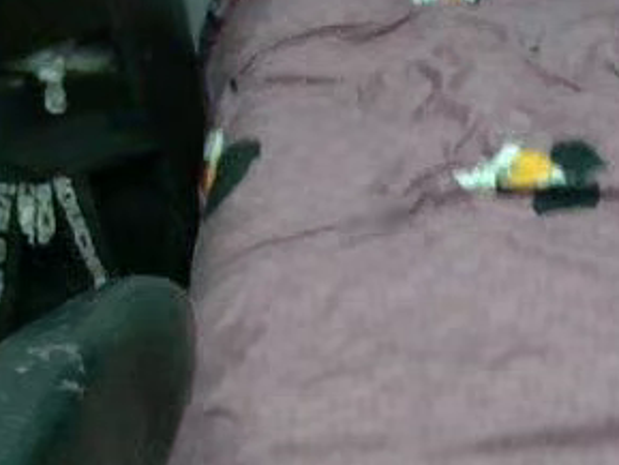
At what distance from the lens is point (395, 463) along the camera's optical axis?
1.548 feet

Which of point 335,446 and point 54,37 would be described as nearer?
point 335,446

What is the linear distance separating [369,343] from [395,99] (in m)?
0.366

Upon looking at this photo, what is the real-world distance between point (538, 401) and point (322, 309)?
17.4 centimetres

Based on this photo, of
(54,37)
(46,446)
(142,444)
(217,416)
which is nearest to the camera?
(46,446)

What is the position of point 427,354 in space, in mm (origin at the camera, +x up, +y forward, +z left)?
(-78, 547, -74)

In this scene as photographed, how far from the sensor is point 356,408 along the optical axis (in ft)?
1.688

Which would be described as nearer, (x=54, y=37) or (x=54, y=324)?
(x=54, y=324)

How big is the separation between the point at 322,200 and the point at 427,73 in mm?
236

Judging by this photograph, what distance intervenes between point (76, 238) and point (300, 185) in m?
0.427

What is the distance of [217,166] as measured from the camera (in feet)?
2.856

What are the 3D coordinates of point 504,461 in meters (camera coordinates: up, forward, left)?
(-0.123, 0.457, -0.104)

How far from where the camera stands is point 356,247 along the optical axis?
673 millimetres

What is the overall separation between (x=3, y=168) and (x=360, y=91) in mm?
452

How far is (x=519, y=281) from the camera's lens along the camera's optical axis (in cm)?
59.9

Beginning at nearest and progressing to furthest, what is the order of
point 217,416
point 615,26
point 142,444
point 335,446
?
point 142,444 < point 335,446 < point 217,416 < point 615,26

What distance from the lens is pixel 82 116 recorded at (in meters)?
1.126

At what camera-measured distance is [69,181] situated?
3.517 feet

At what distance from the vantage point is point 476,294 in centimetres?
59.5

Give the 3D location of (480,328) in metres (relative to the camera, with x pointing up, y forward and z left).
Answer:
(-0.063, 0.561, -0.111)

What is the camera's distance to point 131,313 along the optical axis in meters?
0.089
